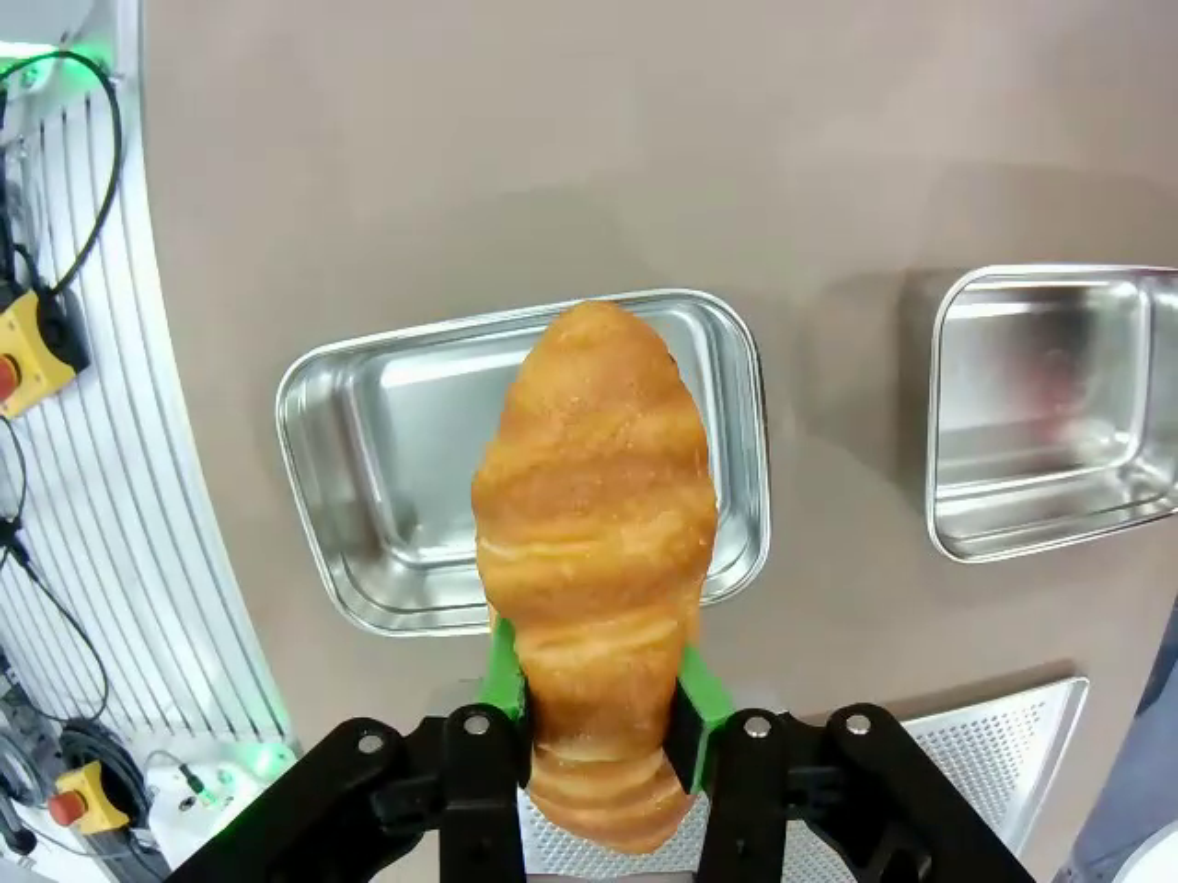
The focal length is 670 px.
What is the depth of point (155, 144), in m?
0.256
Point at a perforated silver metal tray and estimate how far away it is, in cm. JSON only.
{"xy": [1000, 749], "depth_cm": 36.3}
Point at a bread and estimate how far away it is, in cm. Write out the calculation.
Location: (591, 495)
Edge pixels: (483, 577), (704, 577)
Size in the image = 704 - 483 = 221 px
Actual size ~ 4.1 cm
Depth = focal length * actual size / size in the image = 670 * 4.1 / 221 = 12.4 cm
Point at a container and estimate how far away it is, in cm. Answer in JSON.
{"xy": [387, 414], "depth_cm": 29.4}
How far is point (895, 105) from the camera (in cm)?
24.8
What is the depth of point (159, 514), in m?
0.475
